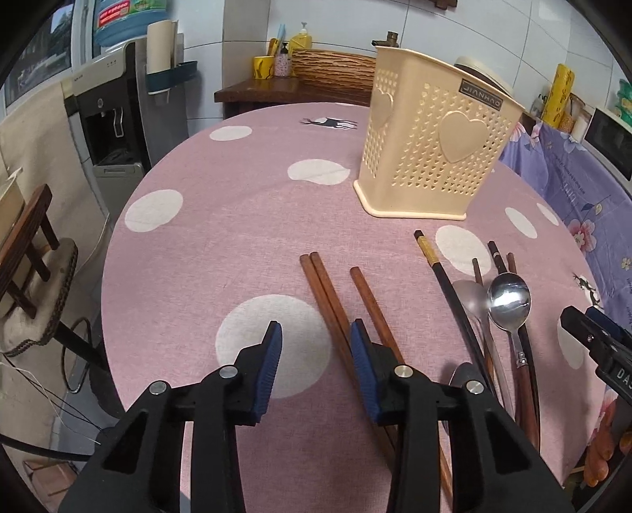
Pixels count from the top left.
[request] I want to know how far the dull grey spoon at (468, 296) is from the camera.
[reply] 17.2 cm.
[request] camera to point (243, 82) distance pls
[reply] 69.3 cm.
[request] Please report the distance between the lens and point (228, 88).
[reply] 60.9 cm.
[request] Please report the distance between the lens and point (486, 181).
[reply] 33.9 cm.
